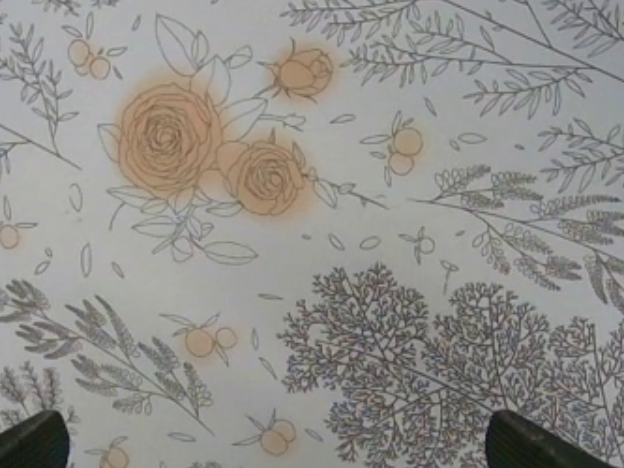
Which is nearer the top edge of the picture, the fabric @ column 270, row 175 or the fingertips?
the fabric @ column 270, row 175
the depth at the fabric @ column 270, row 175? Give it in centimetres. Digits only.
27.0
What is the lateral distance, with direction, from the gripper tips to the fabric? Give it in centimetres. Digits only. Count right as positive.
-0.3
